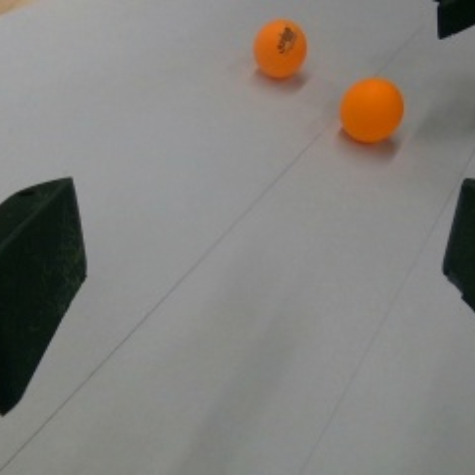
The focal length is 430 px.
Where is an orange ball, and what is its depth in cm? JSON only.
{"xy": [280, 40], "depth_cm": 30.4}
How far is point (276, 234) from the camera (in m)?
0.237
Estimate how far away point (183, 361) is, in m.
0.188
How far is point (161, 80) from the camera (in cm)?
32.2
